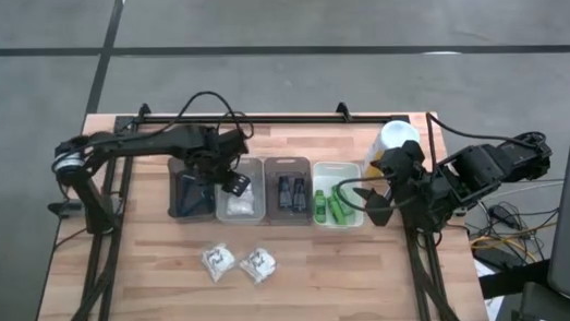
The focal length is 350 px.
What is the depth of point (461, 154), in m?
0.58
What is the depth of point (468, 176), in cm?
56.2
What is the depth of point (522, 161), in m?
0.59
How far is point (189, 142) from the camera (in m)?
0.74
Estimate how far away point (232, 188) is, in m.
0.87
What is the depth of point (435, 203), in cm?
55.5
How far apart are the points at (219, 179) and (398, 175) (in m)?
0.44
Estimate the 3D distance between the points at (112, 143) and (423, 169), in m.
0.60
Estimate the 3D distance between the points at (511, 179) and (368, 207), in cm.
33.8
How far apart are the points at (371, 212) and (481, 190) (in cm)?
18.4
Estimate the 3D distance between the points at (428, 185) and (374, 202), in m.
0.13
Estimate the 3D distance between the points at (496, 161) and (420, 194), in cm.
13.4
